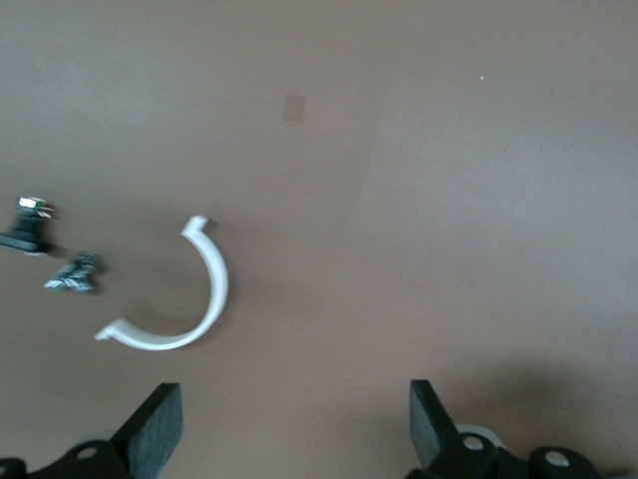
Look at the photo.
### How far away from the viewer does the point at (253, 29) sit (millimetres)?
429 millimetres

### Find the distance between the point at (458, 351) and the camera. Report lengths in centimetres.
48.0 centimetres

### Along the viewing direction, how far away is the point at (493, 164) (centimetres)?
44.6 centimetres

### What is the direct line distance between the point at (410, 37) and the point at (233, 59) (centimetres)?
19.9 centimetres

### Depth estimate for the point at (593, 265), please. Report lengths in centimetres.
46.1 centimetres

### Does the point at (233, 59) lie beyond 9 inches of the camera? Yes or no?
yes

